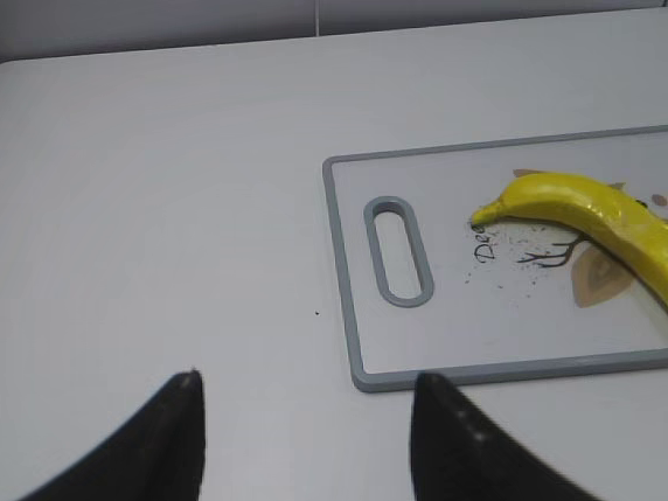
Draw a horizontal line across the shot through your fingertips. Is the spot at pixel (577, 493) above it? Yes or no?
no

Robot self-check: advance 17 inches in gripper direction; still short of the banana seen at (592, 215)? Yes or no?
no

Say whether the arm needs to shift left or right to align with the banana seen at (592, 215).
right

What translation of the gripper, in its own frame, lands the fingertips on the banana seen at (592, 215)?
right 8.2 inches, down 1.6 inches, forward 11.9 inches

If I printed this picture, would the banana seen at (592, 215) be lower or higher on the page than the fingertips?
higher

